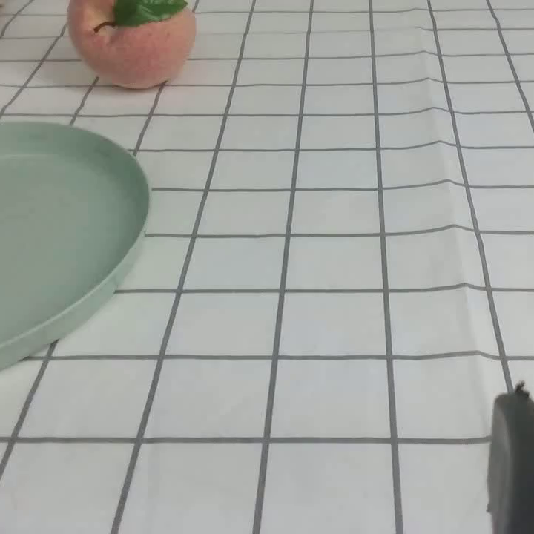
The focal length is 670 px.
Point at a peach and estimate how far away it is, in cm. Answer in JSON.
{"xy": [137, 54], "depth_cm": 43.6}
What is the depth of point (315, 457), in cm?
24.7
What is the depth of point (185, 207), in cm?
36.3
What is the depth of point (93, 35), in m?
0.432
